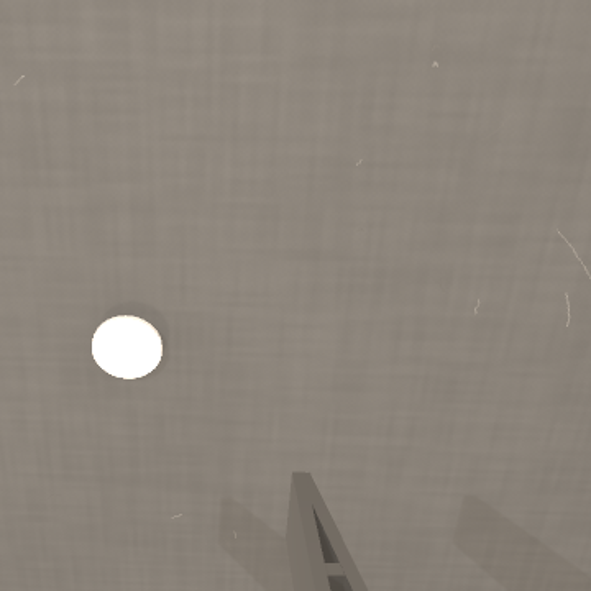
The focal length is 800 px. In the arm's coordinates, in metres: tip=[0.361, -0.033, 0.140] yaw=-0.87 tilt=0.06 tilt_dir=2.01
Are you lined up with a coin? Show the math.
Coin: at (127, 347)
Spot straight below the gripper: (146, 356)
Error right in the image ~ -0.004 m
Error up in the image ~ 0.002 m
Image right, in the arm's axes = (cos(yaw), sin(yaw)) = (cos(-0.87), sin(-0.87)) = (0.645, -0.764)
Image up, in the arm's axes = (-sin(yaw), cos(yaw)) = (0.764, 0.645)
Move = error right * image right + error up * image up = -0.004 * (0.645, -0.764) + 0.002 * (0.764, 0.645) = (-0.001, 0.004) m
Target = tip + move = (0.361, -0.033) + (-0.001, 0.004) = (0.360, -0.029) m
Length of the move = sqrt((-0.001)**2 + 0.004**2) = 0.004 m
Lined up (within 0.02 m)? 0.004 < 0.02, so yes
